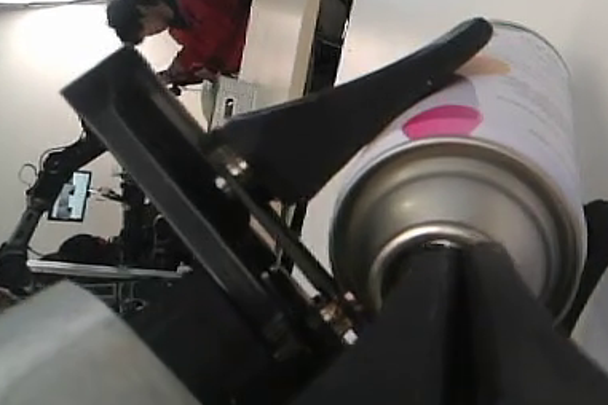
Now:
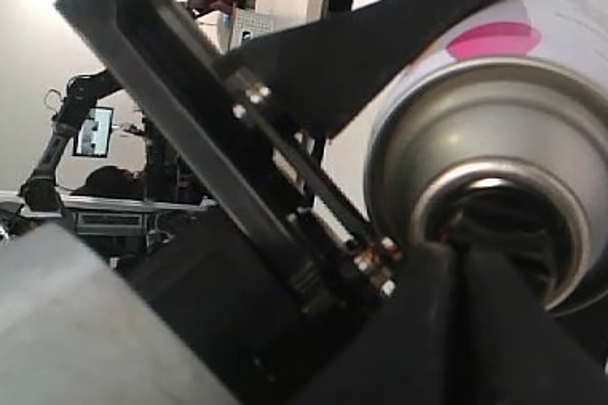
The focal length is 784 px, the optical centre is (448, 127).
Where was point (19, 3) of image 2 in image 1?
[2, 68]
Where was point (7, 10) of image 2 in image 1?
out of view
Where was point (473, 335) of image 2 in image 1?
on the gripper
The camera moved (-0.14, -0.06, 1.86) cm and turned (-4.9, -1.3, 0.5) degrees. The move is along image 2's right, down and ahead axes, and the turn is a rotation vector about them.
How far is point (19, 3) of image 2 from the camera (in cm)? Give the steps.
Match in image 1: (2, 68)
Lens distortion: small
Without the rotation = (2, 68) rotated by (4.9, 1.3, -0.5) degrees = (20, 5)
Shift in y = 5 − 3 = 2 px, too small to triangulate
Depth by eye ≈ 313.0 cm
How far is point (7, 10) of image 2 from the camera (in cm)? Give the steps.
Match in image 1: out of view, so can't triangulate
Depth by eye ≈ 312.7 cm
